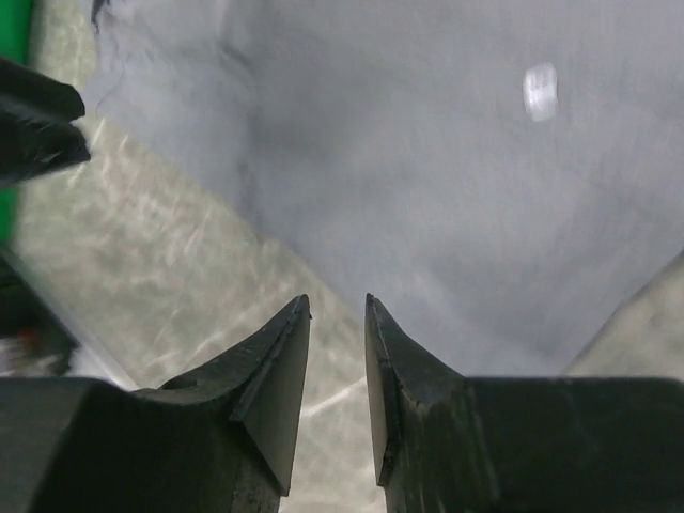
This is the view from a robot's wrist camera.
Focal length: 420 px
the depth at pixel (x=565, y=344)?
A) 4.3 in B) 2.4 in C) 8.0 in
C) 8.0 in
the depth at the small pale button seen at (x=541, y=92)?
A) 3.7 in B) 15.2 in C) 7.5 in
C) 7.5 in
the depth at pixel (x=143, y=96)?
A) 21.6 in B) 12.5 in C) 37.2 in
B) 12.5 in
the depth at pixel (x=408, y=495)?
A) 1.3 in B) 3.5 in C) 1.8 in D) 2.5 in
D) 2.5 in
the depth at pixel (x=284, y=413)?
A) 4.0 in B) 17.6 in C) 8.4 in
A) 4.0 in
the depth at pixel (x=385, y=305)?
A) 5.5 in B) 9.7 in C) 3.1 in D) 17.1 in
B) 9.7 in
